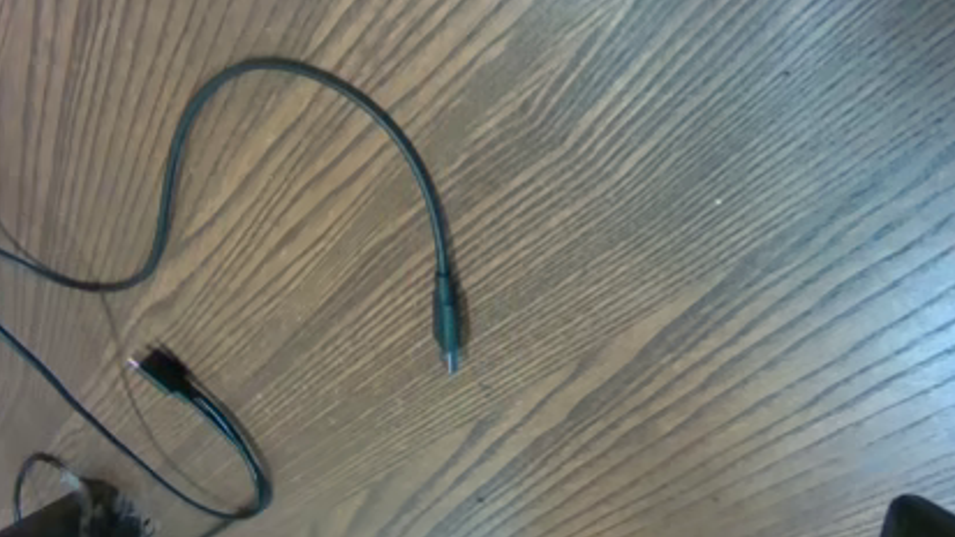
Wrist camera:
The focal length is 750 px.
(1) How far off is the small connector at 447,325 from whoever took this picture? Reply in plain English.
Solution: Looking through the camera, the small connector at 447,325 is about 328 millimeters away.
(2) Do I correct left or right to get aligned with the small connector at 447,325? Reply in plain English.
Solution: To line up with the small connector at 447,325, the gripper must shift left.
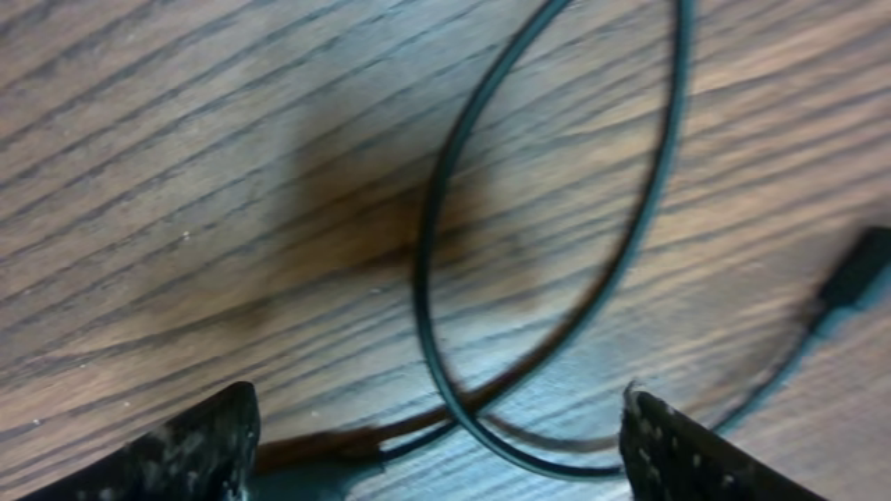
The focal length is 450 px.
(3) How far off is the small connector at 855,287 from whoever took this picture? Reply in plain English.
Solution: Looking through the camera, the small connector at 855,287 is about 128 millimeters away.
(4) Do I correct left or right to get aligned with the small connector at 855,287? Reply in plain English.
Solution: To line up with the small connector at 855,287, the gripper must shift right.
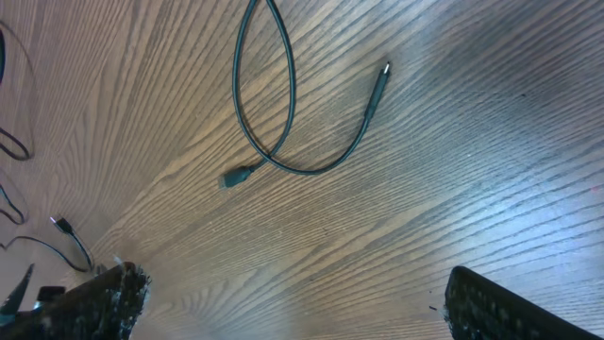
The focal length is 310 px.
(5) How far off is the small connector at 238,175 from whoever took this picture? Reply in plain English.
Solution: Looking through the camera, the small connector at 238,175 is about 312 millimeters away.
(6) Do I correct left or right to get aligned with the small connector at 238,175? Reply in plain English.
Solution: To line up with the small connector at 238,175, the gripper must shift left.
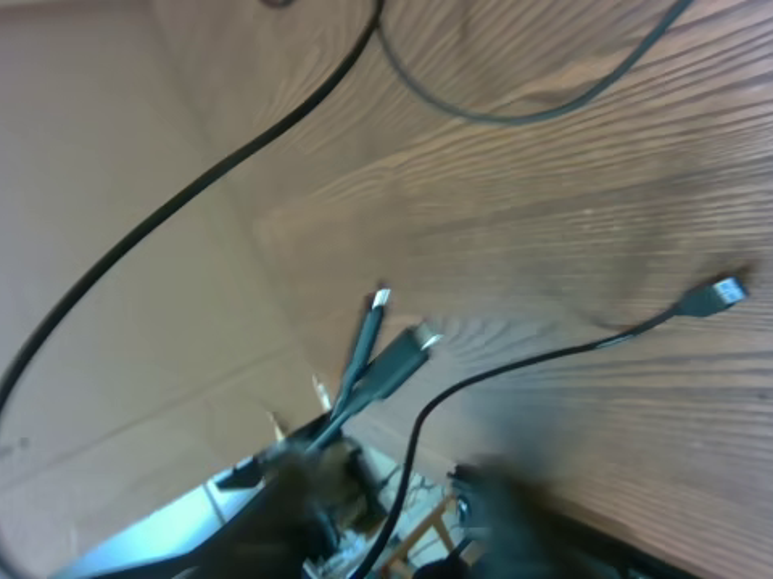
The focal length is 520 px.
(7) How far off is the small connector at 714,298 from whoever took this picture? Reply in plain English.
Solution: Looking through the camera, the small connector at 714,298 is about 274 millimeters away.
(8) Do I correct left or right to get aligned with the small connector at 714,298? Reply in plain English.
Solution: To line up with the small connector at 714,298, the gripper must shift right.
